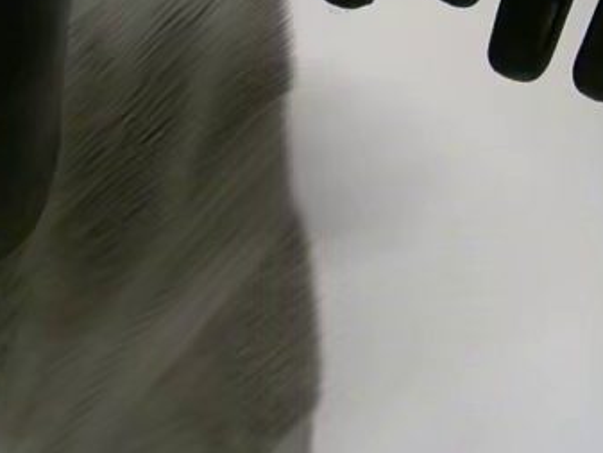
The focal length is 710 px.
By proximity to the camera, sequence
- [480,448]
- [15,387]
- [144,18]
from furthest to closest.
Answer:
[480,448] → [144,18] → [15,387]

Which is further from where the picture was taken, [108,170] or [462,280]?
[462,280]

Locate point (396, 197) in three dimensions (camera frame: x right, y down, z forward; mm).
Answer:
(45, -14, 330)

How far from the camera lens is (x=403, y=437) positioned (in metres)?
0.30

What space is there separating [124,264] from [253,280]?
5.2cm

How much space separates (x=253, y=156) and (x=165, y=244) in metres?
0.06

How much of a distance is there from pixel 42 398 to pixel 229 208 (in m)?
0.10

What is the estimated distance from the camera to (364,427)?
0.29 metres

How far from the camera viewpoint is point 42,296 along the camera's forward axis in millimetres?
228

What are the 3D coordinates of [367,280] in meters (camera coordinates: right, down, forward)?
(0.029, 0.023, 0.311)

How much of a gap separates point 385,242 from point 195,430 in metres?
0.12

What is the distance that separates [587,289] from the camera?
406mm

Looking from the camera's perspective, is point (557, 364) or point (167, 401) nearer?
point (167, 401)

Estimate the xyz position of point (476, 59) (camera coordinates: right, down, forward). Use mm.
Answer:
(100, -95, 392)

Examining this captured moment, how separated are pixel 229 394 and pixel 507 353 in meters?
0.16

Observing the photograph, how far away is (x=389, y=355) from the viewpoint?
0.31 m

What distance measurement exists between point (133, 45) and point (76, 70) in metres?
0.03

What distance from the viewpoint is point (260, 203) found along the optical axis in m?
0.28

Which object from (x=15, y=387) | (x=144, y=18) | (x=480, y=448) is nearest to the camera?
(x=15, y=387)

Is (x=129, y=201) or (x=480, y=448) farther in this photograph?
(x=480, y=448)

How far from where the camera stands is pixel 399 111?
0.34 metres

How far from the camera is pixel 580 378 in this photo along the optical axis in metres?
0.38

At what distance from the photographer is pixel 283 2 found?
12.38 inches
